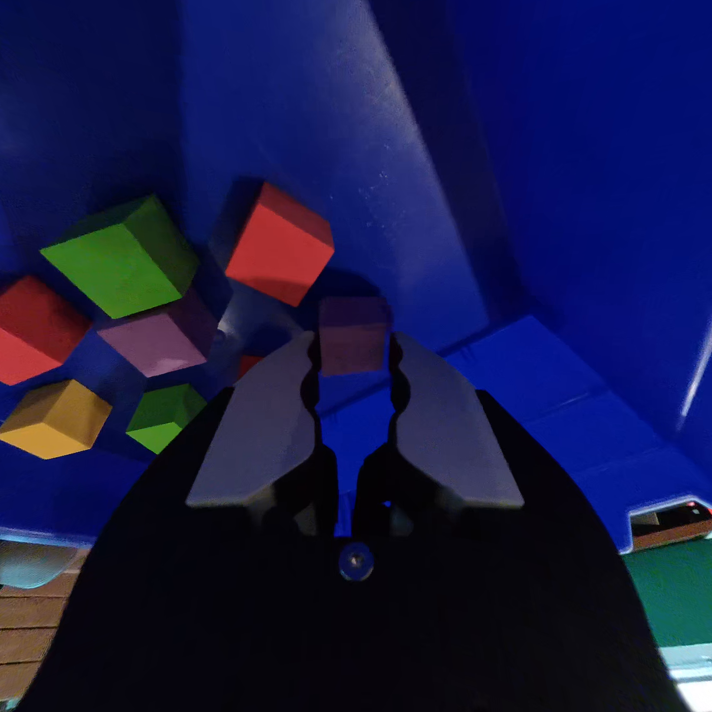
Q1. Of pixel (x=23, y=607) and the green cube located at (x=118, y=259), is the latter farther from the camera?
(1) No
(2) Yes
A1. 1

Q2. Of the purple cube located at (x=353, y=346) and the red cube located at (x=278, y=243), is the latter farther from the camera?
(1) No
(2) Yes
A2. 1

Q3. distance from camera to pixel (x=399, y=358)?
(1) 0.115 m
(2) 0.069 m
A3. 1

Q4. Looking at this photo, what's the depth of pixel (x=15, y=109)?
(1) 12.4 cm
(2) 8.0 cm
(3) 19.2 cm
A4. 2

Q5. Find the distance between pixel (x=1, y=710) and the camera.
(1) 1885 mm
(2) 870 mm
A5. 1

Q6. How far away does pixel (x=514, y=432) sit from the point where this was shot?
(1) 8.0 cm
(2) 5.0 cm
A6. 1

